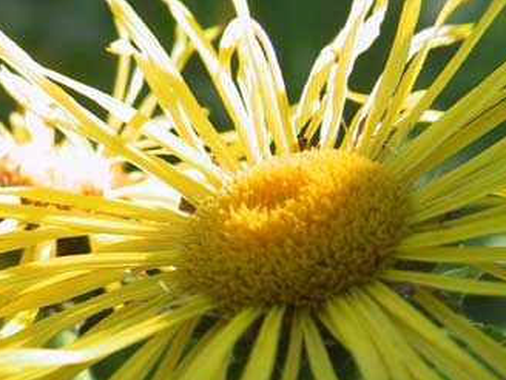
**What's the distance from my viewpoint to the flower disc at (x=293, y=230) (cm)?**
18.9 centimetres from the camera.

**How far off is the flower disc at (x=293, y=230) from pixel (x=347, y=288) (cm)?**
Just about 0.8 centimetres.

**How far does pixel (x=406, y=111) sit from pixel (x=281, y=127) (cm)?**
Around 1.4 centimetres.

**is the camera less than 51 centimetres away from pixel (x=406, y=111)
Reply YES or NO.**
YES.

